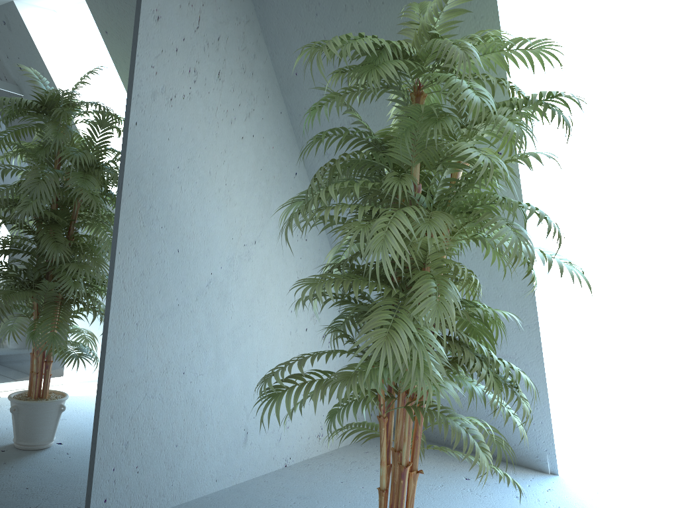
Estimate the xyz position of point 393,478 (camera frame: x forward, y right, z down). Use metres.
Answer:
(1.86, 0.17, 0.71)

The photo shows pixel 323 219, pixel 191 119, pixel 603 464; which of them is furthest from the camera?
pixel 603 464

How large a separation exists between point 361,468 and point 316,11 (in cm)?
231

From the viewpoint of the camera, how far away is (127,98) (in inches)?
86.4

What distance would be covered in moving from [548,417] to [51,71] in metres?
2.82

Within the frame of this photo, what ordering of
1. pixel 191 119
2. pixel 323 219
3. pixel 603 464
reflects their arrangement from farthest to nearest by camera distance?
pixel 603 464
pixel 191 119
pixel 323 219

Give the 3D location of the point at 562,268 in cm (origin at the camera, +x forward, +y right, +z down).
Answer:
(163, 62, 4)

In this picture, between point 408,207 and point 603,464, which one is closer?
point 408,207

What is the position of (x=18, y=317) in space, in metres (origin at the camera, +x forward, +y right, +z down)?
(1.91, -1.04, 0.21)

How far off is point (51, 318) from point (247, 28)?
4.97 feet

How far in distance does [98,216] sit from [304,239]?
3.91 ft

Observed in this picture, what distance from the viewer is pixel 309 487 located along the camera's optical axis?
2.83 meters

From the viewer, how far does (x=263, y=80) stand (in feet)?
9.07

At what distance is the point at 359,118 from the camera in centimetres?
209

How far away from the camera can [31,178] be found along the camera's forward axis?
1921mm

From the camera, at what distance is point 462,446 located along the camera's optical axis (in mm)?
3670

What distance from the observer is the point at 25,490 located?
1.97m

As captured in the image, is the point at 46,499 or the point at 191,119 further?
the point at 191,119

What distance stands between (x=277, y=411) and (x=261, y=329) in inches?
50.2

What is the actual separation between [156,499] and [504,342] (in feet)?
5.89

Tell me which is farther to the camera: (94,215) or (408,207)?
(94,215)

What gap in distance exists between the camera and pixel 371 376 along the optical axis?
1710 millimetres

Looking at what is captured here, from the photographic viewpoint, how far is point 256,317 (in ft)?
9.29
